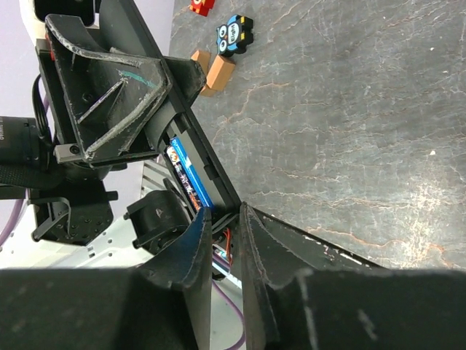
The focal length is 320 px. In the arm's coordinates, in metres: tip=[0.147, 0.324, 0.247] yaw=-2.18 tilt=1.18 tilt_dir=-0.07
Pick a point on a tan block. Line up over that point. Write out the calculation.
Tan block: pixel (221, 68)
Going straight down, the gripper lands at: (420, 197)
Gap right in the picture ≈ -0.271 m
Gap up in the picture ≈ 0.195 m
Picture right, in the arm's axes = (cos(yaw), sin(yaw)) = (cos(-2.18), sin(-2.18)) = (-0.572, -0.820)
Picture up, in the arm's axes = (-sin(yaw), cos(yaw)) = (0.820, -0.572)
Move = gap right * picture right + gap up * picture up = -0.271 * (-0.572, -0.820) + 0.195 * (0.820, -0.572) = (0.315, 0.111) m
Goal = tip + move = (0.147, 0.324) + (0.315, 0.111) = (0.462, 0.435) m
Distance to move = sqrt(0.315^2 + 0.111^2) = 0.334 m
Lined up before the move (within 0.02 m)? 0.334 >= 0.02, so no
